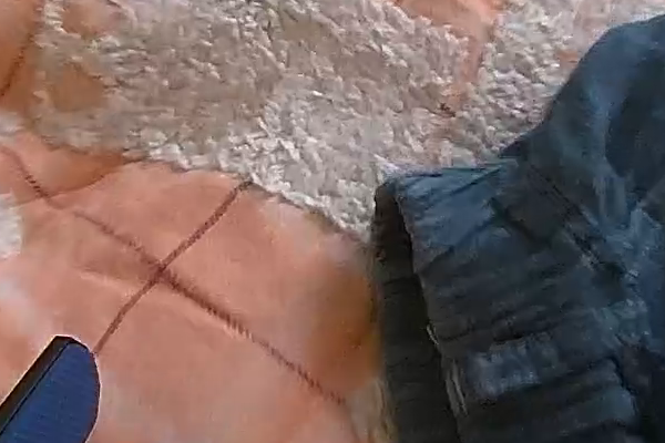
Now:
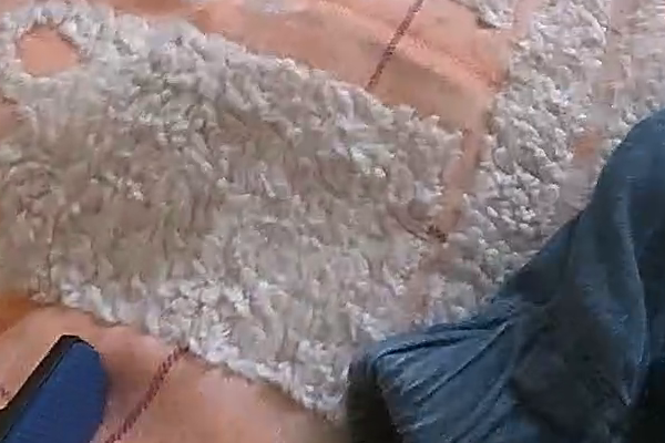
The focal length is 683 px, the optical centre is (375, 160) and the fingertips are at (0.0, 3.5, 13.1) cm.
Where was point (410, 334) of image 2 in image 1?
[422, 170]
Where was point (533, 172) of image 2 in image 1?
[524, 73]
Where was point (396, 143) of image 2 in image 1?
[416, 44]
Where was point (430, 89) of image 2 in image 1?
[445, 7]
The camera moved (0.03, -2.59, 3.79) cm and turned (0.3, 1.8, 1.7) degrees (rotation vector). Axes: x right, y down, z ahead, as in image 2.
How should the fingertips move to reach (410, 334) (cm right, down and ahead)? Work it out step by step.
Match in image 1: (422, 170)
Lens distortion: small
Without the rotation = (422, 170) rotated by (-0.3, -1.8, -1.7) degrees = (401, 172)
Parallax in y = 172 - 334 = -162 px
Pixels from centre = 172 - 160 = 12 px
Depth = (focal length * move down - pixels from centre * move ahead) / parallax = (683 * (-2.59) - 12 * 3.79) / (-162) = (-1768.97 - 45.48) / (-162) = -1814.45 / (-162) = 11.2 cm
Right of the camera = (x - centre x) * depth / focal length = (410 - 375) * 11.2 / 683 = 0.6 cm
Down from the camera = (y - centre y) * depth / focal length = (334 - 160) * 11.2 / 683 = 2.9 cm
From the fingertips = (right, down, depth) - fingertips = (0.6, 2.9, 11.2) - (0.0, 3.5, 13.1) = (0.6, -0.6, -1.9) cm
Would the fingertips close on that exact spot? maybe
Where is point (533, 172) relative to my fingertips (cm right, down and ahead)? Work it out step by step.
Match in image 1: (524, 73)
Lens distortion: small
Without the rotation = (524, 73) rotated by (-0.3, -1.8, -1.7) degrees = (499, 73)
Parallax in y = 73 - 172 = -99 px
Pixels from centre = 73 - 160 = -87 px
Depth = (focal length * move down - pixels from centre * move ahead) / parallax = (683 * (-2.59) - (-87) * 3.79) / (-99) = (-1768.97 - (-329.73)) / (-99) = -1439.24 / (-99) = 14.5 cm
Right of the camera = (x - centre x) * depth / focal length = (533 - 375) * 14.5 / 683 = 3.4 cm
Down from the camera = (y - centre y) * depth / focal length = (172 - 160) * 14.5 / 683 = 0.3 cm
From the fingertips = (right, down, depth) - fingertips = (3.4, 0.3, 14.5) - (0.0, 3.5, 13.1) = (3.4, -3.2, 1.4) cm
Would the fingertips close on that exact spot? no
